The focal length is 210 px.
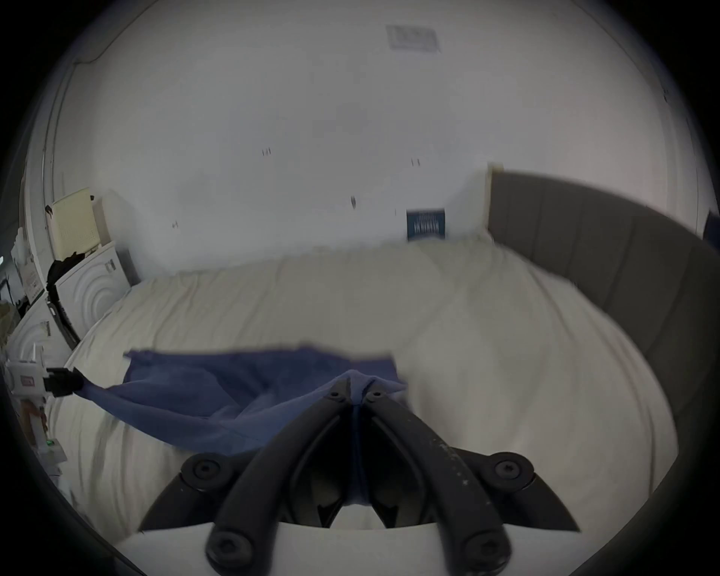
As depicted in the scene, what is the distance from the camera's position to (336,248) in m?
0.945

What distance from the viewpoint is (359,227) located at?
35.56 inches

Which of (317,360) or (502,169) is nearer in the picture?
(317,360)

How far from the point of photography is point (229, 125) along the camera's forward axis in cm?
63.5

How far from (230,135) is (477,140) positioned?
42.75 inches

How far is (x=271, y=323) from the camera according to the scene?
1.467 ft

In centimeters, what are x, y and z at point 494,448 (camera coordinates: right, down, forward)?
(16.2, 19.4, 17.5)

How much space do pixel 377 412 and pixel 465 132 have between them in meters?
1.038

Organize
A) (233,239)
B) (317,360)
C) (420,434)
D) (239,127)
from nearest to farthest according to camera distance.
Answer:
1. (420,434)
2. (317,360)
3. (239,127)
4. (233,239)

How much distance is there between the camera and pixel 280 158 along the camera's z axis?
740 mm

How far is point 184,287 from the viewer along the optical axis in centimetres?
69.1

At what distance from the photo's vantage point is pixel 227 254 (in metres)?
0.941

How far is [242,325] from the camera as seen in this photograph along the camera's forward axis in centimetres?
44.9

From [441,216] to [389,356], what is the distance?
0.768 meters

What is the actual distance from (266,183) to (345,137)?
386mm

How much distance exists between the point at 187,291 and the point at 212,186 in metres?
0.504

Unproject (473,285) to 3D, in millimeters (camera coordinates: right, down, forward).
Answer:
(272, -6, 469)

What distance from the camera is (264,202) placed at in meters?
0.829

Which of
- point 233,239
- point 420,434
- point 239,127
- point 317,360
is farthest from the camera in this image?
point 233,239

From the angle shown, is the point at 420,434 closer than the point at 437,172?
Yes

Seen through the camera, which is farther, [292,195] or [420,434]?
[292,195]

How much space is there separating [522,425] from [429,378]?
0.513 feet

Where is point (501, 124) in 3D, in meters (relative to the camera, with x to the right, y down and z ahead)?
(0.648, -0.752, 0.635)
